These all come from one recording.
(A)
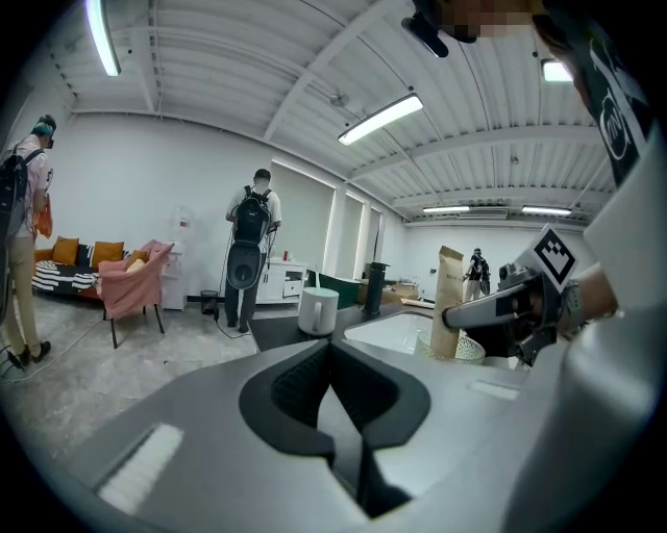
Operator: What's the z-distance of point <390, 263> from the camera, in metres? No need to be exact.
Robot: About 4.9m.
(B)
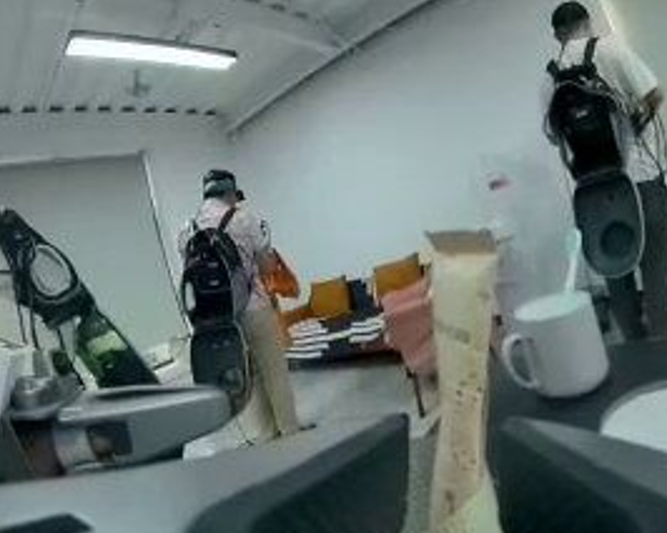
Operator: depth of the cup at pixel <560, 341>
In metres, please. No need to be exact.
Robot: About 0.3m.
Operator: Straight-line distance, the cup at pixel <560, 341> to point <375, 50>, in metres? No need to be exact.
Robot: About 3.4m.
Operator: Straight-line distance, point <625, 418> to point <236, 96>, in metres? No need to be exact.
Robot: About 4.5m.
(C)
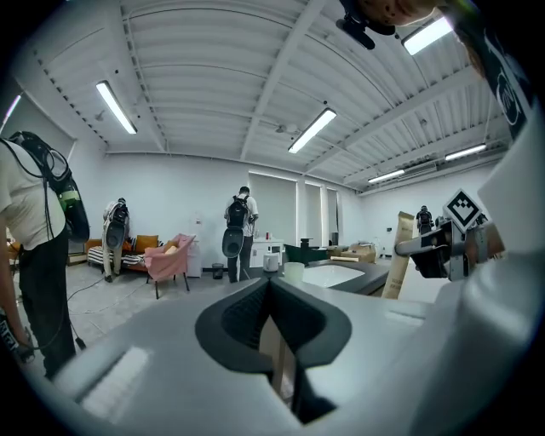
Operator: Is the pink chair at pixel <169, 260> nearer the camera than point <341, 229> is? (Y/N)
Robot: Y.
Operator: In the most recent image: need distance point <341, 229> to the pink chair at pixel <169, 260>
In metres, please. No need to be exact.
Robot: About 5.0m.
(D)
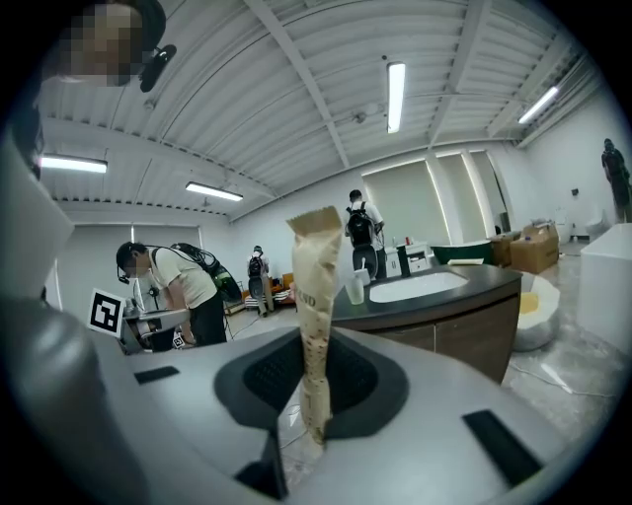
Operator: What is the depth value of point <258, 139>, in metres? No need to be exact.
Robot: About 1.8m.
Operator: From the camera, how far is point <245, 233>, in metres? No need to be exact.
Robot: About 4.2m.
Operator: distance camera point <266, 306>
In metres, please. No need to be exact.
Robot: About 3.2m.
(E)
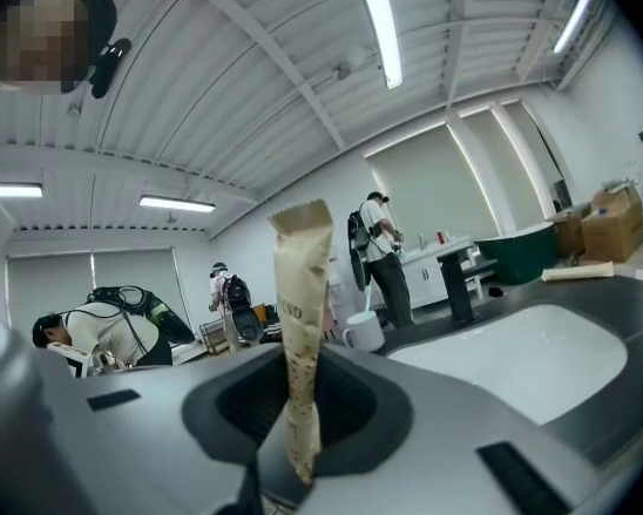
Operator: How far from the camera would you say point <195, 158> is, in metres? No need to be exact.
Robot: About 1.8m.
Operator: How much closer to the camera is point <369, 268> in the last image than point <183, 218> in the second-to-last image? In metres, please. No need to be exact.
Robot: 1.1m.
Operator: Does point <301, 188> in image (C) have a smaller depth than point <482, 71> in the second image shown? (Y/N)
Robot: N.
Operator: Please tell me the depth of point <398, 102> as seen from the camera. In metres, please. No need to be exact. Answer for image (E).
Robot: About 2.1m.
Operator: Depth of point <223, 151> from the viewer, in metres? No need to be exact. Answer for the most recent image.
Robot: About 1.9m.
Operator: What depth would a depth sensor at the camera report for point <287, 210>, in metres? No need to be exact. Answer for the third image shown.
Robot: About 3.8m.
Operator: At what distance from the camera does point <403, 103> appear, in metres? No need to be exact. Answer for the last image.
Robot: About 2.1m.
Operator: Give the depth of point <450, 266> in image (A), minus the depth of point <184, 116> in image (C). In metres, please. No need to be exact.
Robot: -1.5m.
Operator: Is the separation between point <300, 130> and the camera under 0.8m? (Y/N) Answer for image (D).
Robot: N.
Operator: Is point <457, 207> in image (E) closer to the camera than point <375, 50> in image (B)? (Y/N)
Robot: Y.
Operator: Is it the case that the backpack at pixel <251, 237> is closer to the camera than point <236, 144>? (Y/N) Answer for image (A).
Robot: Y.
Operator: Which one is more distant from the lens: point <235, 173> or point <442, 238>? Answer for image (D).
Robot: Point <442, 238>.
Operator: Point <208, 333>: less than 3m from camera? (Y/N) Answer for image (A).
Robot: Y.
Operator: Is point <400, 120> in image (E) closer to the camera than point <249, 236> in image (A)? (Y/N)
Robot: N.
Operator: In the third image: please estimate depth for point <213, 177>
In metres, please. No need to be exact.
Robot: About 3.0m.
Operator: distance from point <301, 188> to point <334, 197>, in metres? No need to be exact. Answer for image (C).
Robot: About 1.6m.
